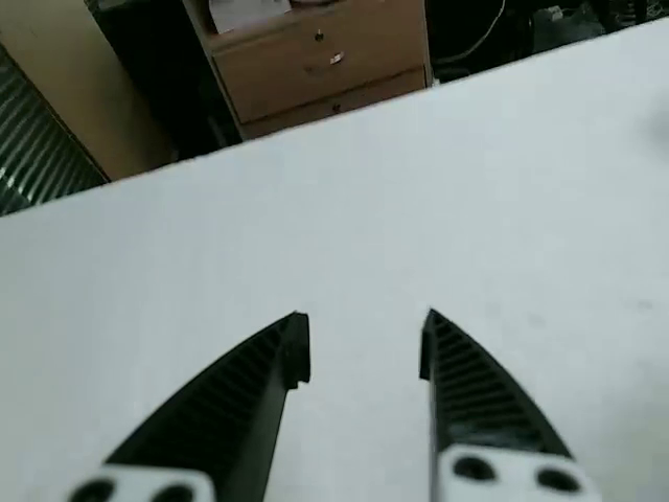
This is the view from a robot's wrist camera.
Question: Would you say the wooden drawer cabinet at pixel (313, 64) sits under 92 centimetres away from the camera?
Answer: no

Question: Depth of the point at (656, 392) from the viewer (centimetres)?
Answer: 21.6

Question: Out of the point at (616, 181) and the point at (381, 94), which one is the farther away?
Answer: point at (381, 94)

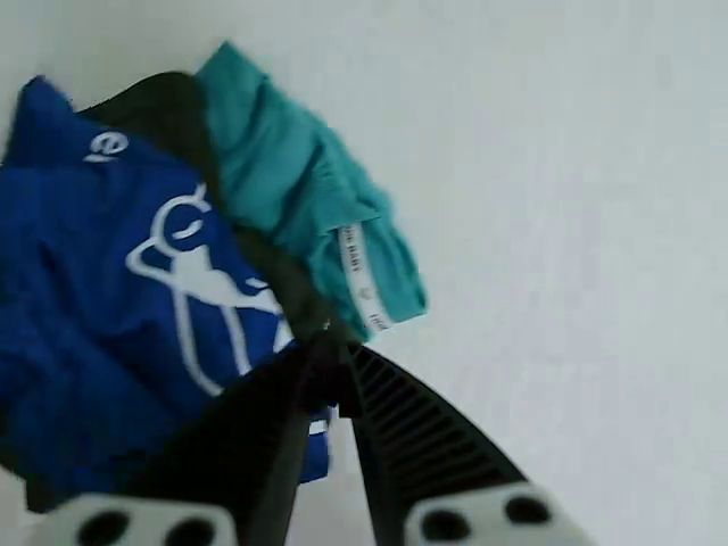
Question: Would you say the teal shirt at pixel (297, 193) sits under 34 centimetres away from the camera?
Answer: yes

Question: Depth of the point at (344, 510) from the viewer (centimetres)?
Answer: 26.1

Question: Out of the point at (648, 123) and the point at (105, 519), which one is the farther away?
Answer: point at (648, 123)

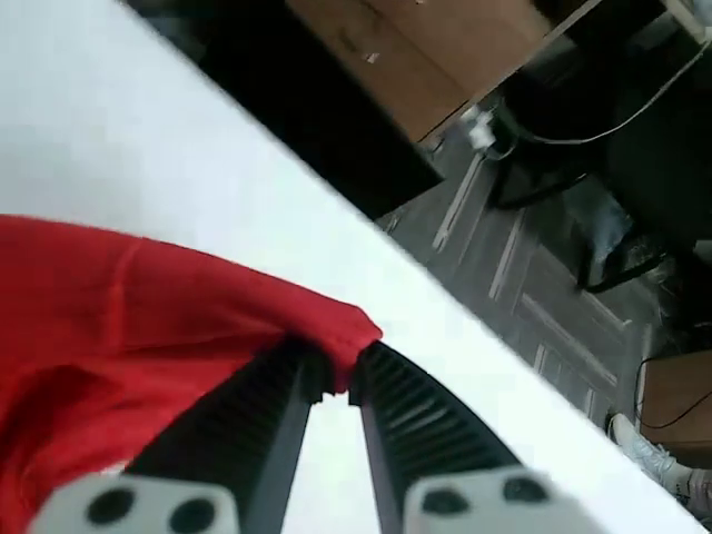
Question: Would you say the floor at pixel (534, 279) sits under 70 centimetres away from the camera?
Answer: no

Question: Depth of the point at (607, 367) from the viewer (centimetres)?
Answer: 163.8

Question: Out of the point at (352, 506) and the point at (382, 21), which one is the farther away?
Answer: point at (382, 21)

